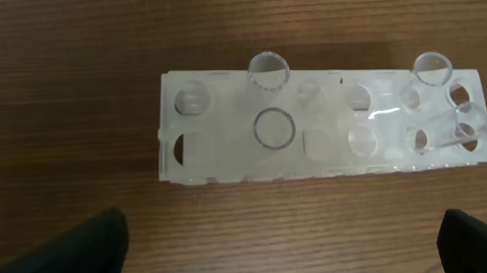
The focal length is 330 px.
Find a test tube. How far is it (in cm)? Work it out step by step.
Location: (418, 86)
Opposite edges: (402, 100), (445, 57)
Size in pixels = sqrt((445 - 402)**2 + (100 - 57)**2) = 61 px
Actual size ~ 3.6 cm
Distance = focal length * actual size / size in pixels = 330 * 3.6 / 61 = 19.5 cm
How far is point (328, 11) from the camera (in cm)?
29.6
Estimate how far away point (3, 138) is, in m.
0.230
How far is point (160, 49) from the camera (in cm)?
26.4
